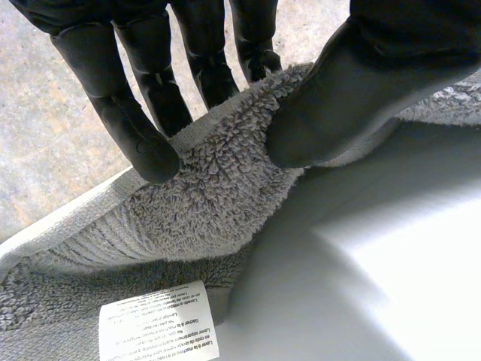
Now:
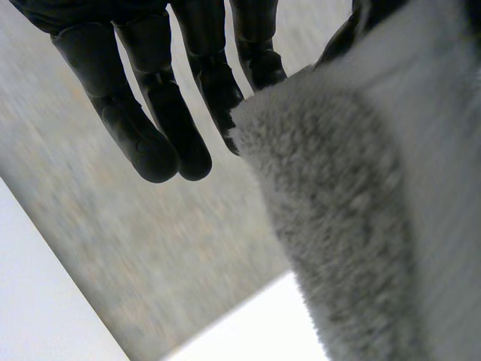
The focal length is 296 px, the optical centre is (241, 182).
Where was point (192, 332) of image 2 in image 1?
[49, 206]
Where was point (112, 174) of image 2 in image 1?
out of view
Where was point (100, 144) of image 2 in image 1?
out of view
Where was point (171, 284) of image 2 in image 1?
[19, 155]
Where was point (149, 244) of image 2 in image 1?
out of view
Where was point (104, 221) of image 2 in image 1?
out of view
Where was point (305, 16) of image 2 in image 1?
out of view
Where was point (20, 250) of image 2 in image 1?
out of view
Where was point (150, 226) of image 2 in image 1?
out of view
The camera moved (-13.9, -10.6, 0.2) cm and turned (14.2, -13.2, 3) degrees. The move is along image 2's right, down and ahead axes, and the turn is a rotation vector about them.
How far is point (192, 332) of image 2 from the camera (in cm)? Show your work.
In image 1: (49, 206)
Lens distortion: small
Corrected for the turn = (49, 206) rotated by (-14.2, 13.2, -3) degrees = (131, 284)
Shift in x = 131 - 192 = -61 px
Pixels from centre = 131 - 241 = -110 px
Depth = (focal length × move right - pixels from centre × move ahead) / shift = (296 × (-13.9) - (-110) × 0.2) / (-61) = (-4114.4 - (-22)) / (-61) = -4092.4 / (-61) = 67.1 cm
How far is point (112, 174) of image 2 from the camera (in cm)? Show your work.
In image 1: out of view, so can't triangulate
Depth by eye ≈ 63.3 cm
